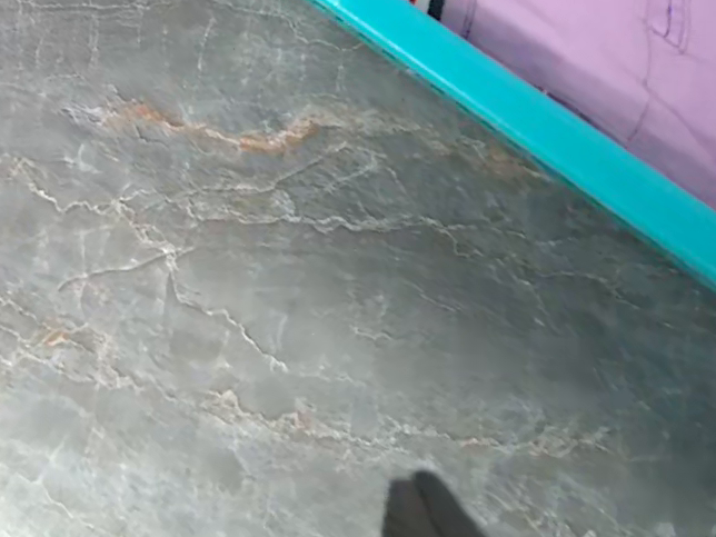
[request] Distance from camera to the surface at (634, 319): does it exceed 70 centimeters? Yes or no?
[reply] no
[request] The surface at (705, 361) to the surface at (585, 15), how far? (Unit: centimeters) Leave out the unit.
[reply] 12.5
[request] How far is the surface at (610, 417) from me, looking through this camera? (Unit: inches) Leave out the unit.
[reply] 12.1
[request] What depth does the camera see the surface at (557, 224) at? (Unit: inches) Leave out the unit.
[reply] 12.2
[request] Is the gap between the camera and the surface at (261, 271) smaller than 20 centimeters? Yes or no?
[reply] no
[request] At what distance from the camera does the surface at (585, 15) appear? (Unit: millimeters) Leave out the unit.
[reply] 261
